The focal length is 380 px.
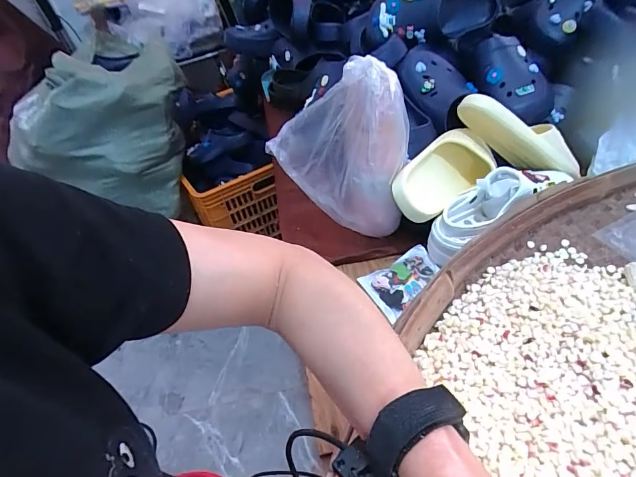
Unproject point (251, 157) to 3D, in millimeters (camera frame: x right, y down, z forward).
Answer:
(-225, -278, 1377)

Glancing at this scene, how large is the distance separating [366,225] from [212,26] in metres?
1.789

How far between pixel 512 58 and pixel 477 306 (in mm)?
493

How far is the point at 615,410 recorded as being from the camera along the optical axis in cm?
33.3

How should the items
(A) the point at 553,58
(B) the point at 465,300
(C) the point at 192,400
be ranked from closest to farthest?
(B) the point at 465,300 < (A) the point at 553,58 < (C) the point at 192,400

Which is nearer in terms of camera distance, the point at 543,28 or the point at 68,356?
the point at 68,356

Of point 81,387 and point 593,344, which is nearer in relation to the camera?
point 81,387

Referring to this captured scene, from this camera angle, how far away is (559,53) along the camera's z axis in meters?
0.778

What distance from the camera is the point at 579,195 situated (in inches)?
20.01

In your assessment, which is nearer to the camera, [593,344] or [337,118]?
[593,344]

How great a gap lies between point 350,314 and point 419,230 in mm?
398

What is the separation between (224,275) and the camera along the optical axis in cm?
23.2

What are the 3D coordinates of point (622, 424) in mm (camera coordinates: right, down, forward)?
(280, 171, 323)

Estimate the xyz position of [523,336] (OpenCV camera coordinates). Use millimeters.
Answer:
(229, 110, 404)

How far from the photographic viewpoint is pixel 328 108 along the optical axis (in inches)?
20.37

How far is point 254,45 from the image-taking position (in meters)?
1.162

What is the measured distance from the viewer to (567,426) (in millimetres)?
332

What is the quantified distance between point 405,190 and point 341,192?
9.2 cm

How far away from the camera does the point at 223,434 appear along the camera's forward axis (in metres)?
1.041

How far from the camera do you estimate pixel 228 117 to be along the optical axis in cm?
154.1

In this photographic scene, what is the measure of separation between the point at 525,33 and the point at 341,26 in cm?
41.0

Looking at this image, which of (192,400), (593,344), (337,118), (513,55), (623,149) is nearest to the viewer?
(593,344)

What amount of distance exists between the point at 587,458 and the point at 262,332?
40.82 inches
